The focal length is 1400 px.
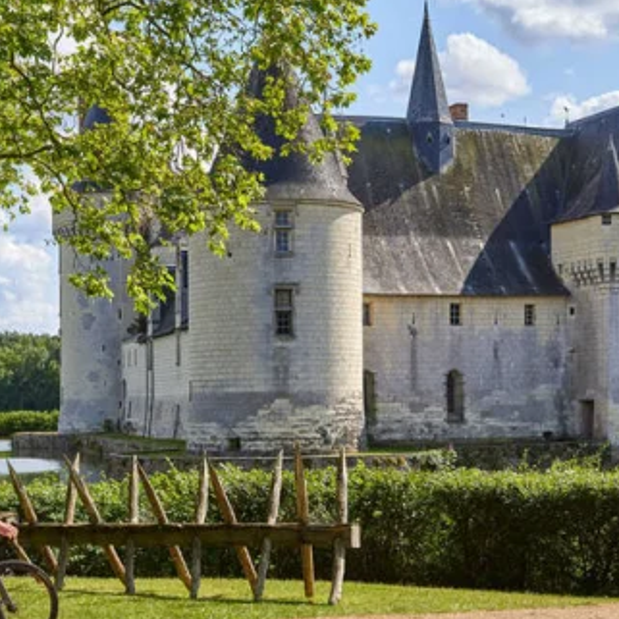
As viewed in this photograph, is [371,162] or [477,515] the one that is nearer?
[477,515]

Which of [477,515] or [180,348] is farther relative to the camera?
[180,348]

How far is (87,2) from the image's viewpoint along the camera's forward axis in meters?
14.8

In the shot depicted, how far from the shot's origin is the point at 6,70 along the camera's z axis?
13152 millimetres

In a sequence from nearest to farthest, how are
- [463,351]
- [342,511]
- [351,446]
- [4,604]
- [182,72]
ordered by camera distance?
[4,604]
[342,511]
[182,72]
[351,446]
[463,351]

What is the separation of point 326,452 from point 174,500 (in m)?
20.5

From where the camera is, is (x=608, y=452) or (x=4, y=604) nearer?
(x=4, y=604)

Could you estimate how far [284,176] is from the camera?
36.2 meters

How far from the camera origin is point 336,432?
1449 inches

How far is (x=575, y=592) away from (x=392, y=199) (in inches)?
1249

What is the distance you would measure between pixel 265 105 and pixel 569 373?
30942 mm

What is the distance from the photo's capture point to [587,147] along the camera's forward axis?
4811 centimetres

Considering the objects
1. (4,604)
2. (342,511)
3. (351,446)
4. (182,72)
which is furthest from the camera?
(351,446)

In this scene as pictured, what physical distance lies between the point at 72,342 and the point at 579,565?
122 ft

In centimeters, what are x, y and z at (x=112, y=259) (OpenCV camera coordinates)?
(-696, -177, 4918)

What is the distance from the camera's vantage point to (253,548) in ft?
45.9

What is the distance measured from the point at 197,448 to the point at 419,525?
2165 cm

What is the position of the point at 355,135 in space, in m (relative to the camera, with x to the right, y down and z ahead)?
(0.57, -2.16, 17.37)

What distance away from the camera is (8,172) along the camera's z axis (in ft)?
50.0

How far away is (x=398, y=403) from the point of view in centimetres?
4345

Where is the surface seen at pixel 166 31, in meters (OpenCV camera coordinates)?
(-1.56, -3.05, 15.18)

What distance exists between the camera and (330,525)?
40.2ft

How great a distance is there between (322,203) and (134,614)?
85.6ft
